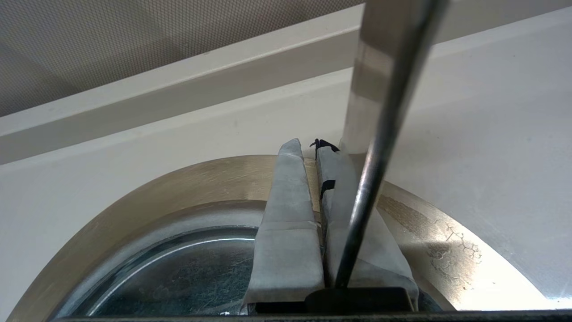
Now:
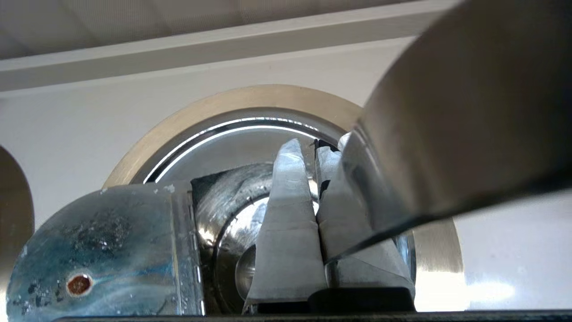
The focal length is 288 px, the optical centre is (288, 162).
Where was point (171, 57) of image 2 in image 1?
[68, 124]
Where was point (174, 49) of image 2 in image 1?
[67, 113]
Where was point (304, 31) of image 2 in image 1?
[279, 48]
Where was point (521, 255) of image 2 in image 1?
out of view
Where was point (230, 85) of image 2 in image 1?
[168, 159]
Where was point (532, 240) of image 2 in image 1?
out of view
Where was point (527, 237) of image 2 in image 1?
out of view
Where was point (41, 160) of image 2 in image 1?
out of view
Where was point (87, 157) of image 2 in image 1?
out of view
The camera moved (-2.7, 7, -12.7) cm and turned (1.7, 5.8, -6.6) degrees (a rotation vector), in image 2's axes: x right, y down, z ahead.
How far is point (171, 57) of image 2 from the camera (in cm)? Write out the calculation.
Match in image 1: (68, 124)
Lens distortion: small
Corrected for the turn = (68, 124) rotated by (-1.7, -5.8, 6.6) degrees = (25, 101)
Parallax in x = 25 - 171 = -146 px
Pixels from centre = 25 - 288 = -263 px
Depth = (focal length · move right - pixels from centre · move ahead) / parallax = (288 · (-2.7) - (-263) · (-12.7)) / (-146) = (-777.6 - 3340.1) / (-146) = -4117.7 / (-146) = 28.2 cm
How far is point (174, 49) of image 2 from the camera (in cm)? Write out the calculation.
Match in image 1: (67, 113)
Lens distortion: small
Corrected for the turn = (67, 113) rotated by (-1.7, -5.8, 6.6) degrees = (26, 89)
Parallax in x = 26 - 174 = -148 px
Pixels from centre = 26 - 288 = -262 px
Depth = (focal length · move right - pixels from centre · move ahead) / parallax = (288 · (-2.7) - (-262) · (-12.7)) / (-148) = (-777.6 - 3327.4) / (-148) = -4105 / (-148) = 27.7 cm
